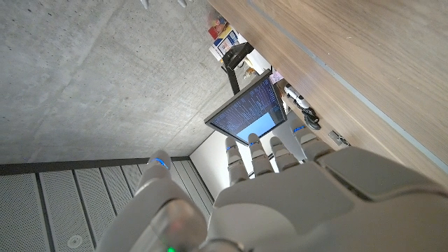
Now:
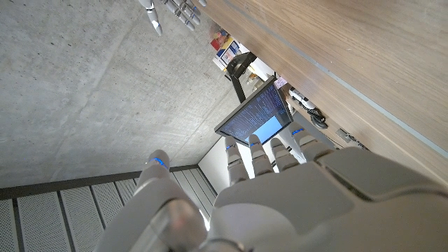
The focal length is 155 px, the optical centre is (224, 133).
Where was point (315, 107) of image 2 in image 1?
[309, 106]
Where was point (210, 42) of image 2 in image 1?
[208, 30]
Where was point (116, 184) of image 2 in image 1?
[101, 170]
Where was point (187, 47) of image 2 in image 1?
[183, 32]
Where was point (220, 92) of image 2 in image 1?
[216, 84]
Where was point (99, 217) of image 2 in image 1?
[80, 203]
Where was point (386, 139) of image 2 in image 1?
[378, 144]
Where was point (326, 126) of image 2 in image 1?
[319, 127]
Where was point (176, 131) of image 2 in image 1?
[168, 121]
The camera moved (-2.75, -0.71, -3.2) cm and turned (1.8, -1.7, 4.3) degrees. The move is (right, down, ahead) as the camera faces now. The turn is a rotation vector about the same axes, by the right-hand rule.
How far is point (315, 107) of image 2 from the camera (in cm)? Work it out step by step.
Match in image 1: (309, 106)
Lens distortion: small
Corrected for the turn = (309, 106) rotated by (-1.8, 1.7, -4.3) degrees = (312, 104)
Parallax in x = 312 − 315 = -3 px, too small to triangulate
Depth ≈ 85.5 cm
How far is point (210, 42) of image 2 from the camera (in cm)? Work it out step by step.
Match in image 1: (208, 30)
Lens distortion: small, but non-square pixels can throw off triangulation
Depth ≈ 125.4 cm
